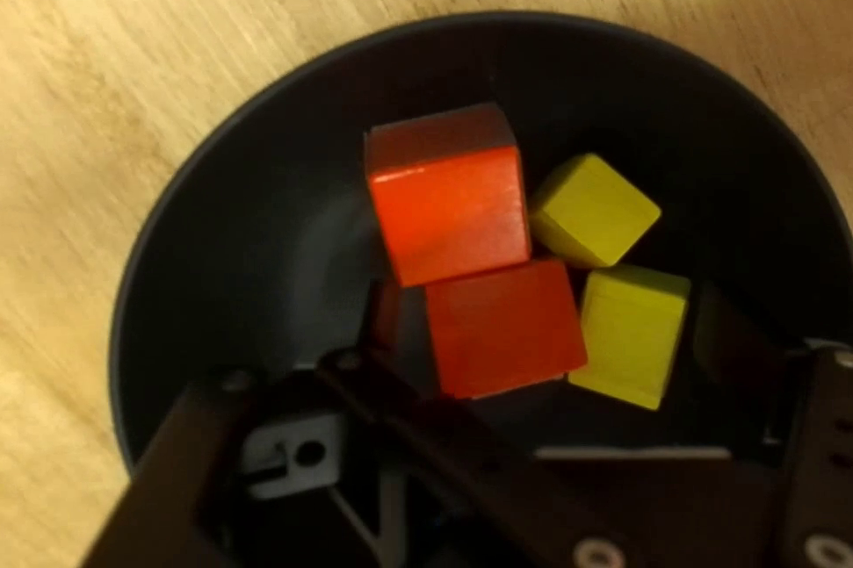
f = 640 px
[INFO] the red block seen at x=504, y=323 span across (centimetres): 4.0
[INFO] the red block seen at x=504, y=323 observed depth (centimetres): 17.3
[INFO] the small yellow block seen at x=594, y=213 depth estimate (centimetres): 17.7
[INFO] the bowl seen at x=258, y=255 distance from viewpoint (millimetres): 173
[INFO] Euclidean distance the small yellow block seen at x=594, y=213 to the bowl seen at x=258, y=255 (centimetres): 9.2
